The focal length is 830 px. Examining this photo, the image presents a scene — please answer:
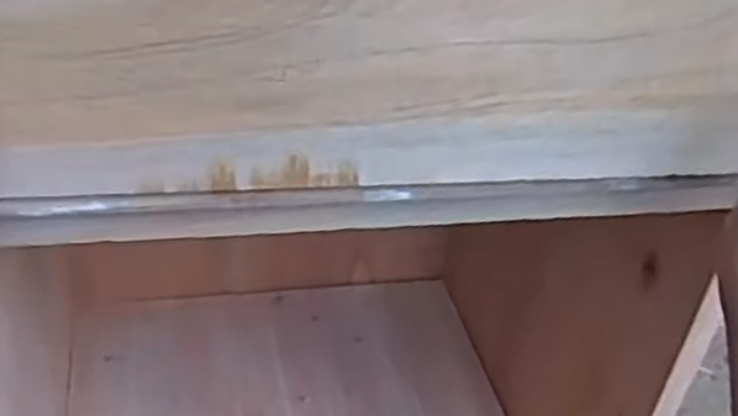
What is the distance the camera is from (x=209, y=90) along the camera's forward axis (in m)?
0.341

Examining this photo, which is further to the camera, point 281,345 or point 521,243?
point 281,345

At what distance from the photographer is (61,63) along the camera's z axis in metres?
0.321

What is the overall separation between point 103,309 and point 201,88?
56.9cm

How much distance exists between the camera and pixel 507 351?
825mm

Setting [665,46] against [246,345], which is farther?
[246,345]

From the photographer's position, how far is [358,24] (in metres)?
0.340

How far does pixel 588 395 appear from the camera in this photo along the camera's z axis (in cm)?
67.5

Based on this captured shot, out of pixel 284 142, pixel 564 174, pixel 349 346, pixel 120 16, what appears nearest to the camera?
pixel 120 16

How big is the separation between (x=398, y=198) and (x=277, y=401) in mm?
462

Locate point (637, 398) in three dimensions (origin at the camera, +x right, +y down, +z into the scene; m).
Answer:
(0.189, 0.135, 0.597)

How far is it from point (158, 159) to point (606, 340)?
41.1 cm

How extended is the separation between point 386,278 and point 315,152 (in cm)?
62.2

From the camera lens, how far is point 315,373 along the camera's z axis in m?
0.833

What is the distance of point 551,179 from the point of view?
1.354 feet

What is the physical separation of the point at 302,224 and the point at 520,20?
138mm

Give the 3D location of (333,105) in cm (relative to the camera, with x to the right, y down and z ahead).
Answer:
(-1.6, -4.4, 35.7)

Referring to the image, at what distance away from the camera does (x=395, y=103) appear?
1.197 ft

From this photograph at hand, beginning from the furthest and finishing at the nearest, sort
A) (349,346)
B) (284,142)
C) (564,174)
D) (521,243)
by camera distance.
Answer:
(349,346), (521,243), (564,174), (284,142)

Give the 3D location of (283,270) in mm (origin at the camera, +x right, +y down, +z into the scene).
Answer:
(-100, 73, 949)

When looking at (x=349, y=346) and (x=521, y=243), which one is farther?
(x=349, y=346)

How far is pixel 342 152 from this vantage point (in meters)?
0.372

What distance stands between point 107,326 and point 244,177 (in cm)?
54.5
